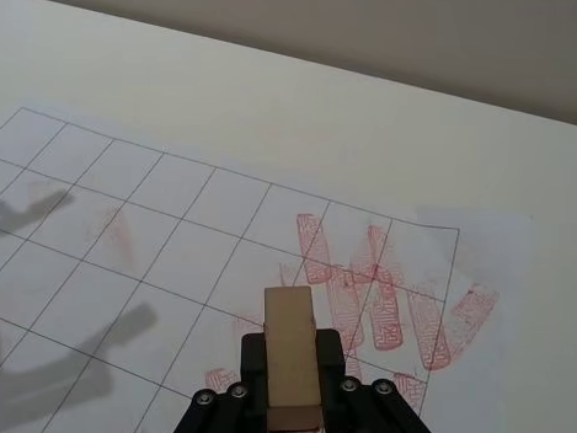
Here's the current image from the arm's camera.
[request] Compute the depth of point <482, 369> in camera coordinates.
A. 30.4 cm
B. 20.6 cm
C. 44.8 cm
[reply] B.
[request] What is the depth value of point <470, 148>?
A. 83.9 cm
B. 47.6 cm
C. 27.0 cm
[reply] C.
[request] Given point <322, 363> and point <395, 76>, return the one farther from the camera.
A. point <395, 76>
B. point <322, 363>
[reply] A.
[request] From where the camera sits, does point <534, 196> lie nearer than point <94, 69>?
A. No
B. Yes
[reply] B.
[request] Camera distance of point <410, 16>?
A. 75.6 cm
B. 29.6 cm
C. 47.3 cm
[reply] B.
